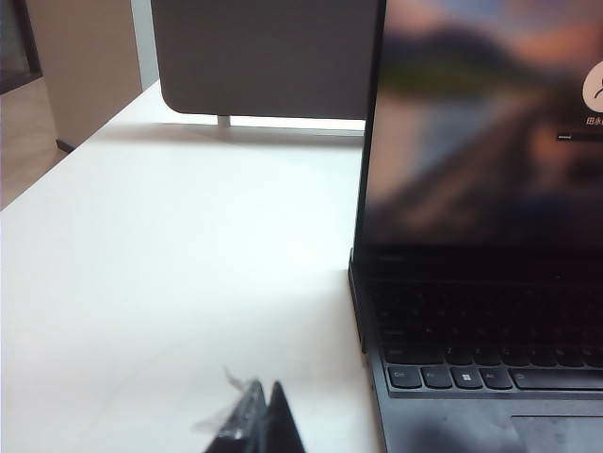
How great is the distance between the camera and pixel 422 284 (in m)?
0.35

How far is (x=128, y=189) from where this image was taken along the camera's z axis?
1.746 ft

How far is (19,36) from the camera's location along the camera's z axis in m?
4.24

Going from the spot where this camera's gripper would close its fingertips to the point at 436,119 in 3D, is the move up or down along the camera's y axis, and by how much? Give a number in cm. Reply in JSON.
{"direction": "up", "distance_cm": 12.0}

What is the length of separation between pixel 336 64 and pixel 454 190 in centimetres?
42.8

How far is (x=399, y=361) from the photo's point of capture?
0.933ft

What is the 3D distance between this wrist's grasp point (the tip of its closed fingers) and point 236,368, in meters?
0.21

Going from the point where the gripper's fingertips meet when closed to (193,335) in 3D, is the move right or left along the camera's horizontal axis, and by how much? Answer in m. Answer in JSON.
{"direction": "left", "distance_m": 0.077}

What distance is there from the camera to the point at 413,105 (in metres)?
0.32

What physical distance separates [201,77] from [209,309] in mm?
491

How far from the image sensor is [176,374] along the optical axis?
288 mm

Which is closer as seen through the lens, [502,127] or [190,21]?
[502,127]

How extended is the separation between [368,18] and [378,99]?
1.355 feet

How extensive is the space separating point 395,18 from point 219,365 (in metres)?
0.27

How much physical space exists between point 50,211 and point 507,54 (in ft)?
1.55

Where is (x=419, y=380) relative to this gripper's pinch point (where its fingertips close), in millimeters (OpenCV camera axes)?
(78, 58, 175)

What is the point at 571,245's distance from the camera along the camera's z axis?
1.232 feet

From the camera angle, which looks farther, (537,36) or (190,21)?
(190,21)

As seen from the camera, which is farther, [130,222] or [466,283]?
[130,222]

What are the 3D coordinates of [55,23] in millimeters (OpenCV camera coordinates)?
(-1434, -1152, 2411)

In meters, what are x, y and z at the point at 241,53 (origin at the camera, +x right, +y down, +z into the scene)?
(-0.109, -0.280, 0.689)

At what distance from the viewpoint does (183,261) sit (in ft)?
1.32

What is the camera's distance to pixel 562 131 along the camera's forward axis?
0.33 m

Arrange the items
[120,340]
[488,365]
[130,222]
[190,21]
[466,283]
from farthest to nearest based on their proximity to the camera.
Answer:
[190,21]
[130,222]
[466,283]
[120,340]
[488,365]

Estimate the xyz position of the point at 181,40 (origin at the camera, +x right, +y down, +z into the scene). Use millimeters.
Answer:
(-202, -295, 677)

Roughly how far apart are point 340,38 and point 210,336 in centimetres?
53.6

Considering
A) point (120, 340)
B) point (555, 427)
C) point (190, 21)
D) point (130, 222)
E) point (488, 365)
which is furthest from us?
point (190, 21)
